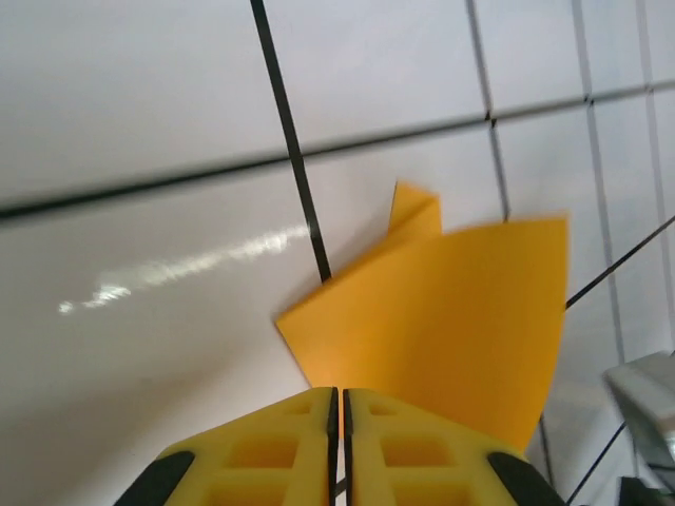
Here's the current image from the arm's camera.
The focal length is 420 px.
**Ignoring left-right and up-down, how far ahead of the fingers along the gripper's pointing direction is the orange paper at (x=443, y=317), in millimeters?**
About 54 millimeters.

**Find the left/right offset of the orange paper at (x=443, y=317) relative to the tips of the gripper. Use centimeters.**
Looks like 3.7 centimeters right.

